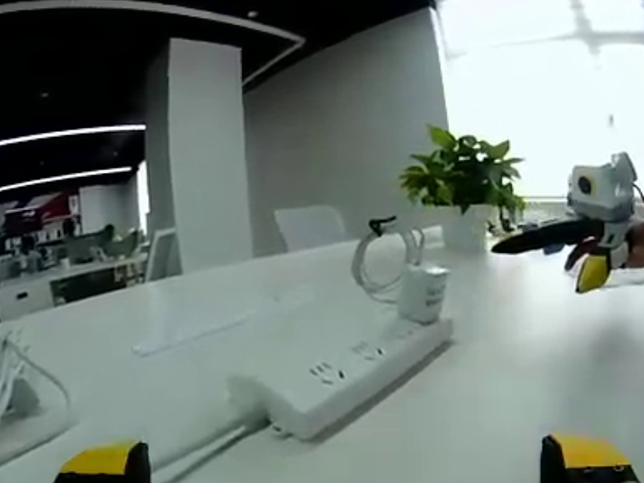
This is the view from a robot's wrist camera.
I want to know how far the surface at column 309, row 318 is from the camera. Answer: The camera is 45.2 centimeters from the surface at column 309, row 318.
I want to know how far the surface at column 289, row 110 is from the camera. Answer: The camera is 347.3 centimeters from the surface at column 289, row 110.
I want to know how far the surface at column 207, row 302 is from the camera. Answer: The camera is 60.4 centimeters from the surface at column 207, row 302.
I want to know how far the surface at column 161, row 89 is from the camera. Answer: The camera is 248.4 centimeters from the surface at column 161, row 89.
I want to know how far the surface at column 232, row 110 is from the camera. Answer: The camera is 278.2 centimeters from the surface at column 232, row 110.
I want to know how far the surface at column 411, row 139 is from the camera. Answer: The camera is 258.1 centimeters from the surface at column 411, row 139.
